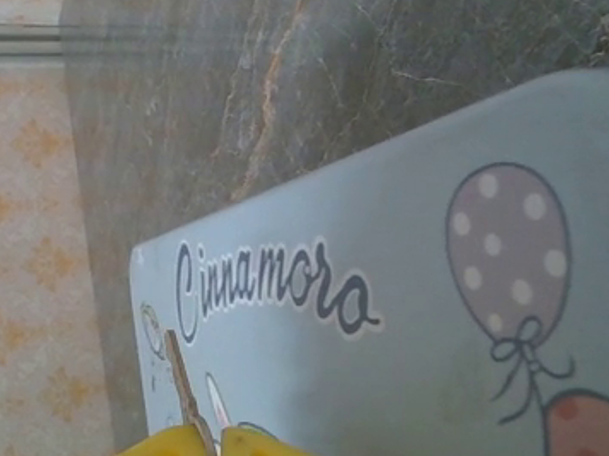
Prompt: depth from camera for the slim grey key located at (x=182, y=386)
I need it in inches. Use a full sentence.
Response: From the viewpoint of this photo, the slim grey key located at (x=182, y=386) is 6.2 inches away.

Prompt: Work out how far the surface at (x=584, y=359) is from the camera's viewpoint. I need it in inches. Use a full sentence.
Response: Relative to the camera, the surface at (x=584, y=359) sits at a depth of 2.6 inches.

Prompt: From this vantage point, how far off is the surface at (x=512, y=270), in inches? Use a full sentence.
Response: Along the camera's viewing axis, the surface at (x=512, y=270) is 2.9 inches out.

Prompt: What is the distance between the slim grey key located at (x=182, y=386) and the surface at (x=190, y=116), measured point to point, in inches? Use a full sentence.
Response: Measured in 3D, the distance from the slim grey key located at (x=182, y=386) to the surface at (x=190, y=116) is 8.8 inches.

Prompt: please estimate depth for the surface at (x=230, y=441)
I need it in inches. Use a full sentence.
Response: The camera's distance to the surface at (x=230, y=441) comes out to 3.4 inches.

